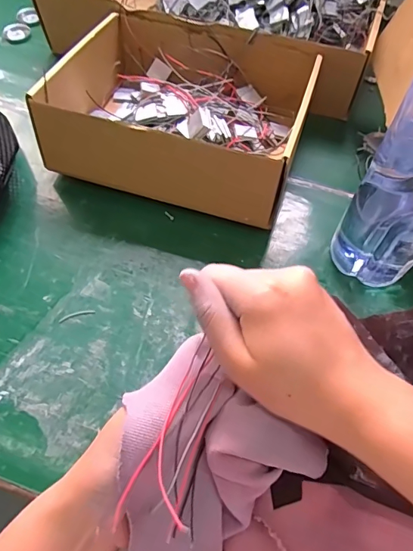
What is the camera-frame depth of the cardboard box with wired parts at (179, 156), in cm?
38.7
